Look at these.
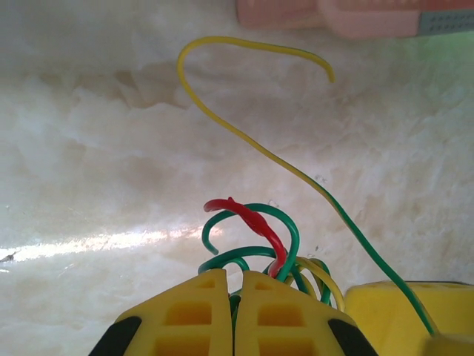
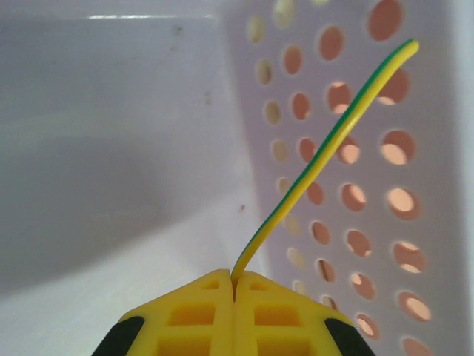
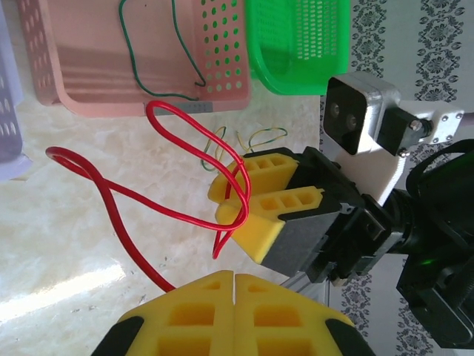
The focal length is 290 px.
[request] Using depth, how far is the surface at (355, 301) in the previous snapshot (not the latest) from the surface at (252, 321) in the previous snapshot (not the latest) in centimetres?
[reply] Approx. 5.5 centimetres
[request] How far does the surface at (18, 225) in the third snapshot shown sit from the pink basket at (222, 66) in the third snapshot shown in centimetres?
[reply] Approx. 27.0 centimetres
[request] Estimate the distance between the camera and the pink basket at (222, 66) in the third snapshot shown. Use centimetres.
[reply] Approx. 35.5 centimetres
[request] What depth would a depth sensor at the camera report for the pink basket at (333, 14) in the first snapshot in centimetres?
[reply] Approx. 11.7 centimetres
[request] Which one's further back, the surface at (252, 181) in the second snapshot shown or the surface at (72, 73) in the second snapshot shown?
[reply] The surface at (252, 181) in the second snapshot shown
